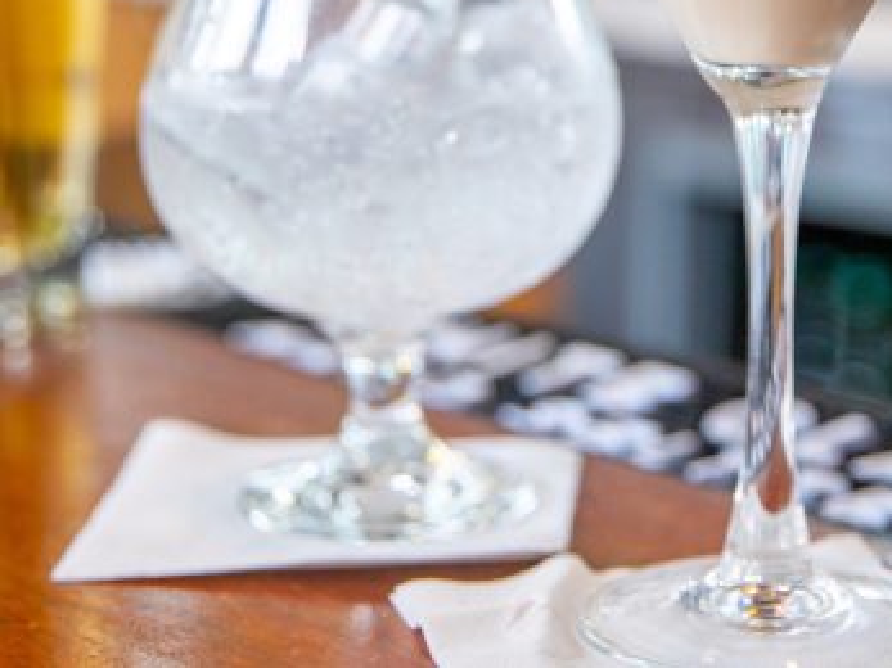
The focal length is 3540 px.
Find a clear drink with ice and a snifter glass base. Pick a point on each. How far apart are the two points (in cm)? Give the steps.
Clear drink with ice: pixel (381, 122), depth: about 71.3 cm
Snifter glass base: pixel (384, 497), depth: about 72.0 cm
Gap across the image: about 7.7 cm
Depth gap = 72.0 - 71.3 = 0.7 cm
Total distance = sqrt(gap across the image^2 + depth gap^2) = sqrt(7.7^2 + 0.7^2) = 7.7 cm
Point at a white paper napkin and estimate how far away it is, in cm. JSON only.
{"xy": [219, 538], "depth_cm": 70.3}
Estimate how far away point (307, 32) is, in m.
0.72
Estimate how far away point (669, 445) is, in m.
0.77
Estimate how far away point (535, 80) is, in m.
0.72
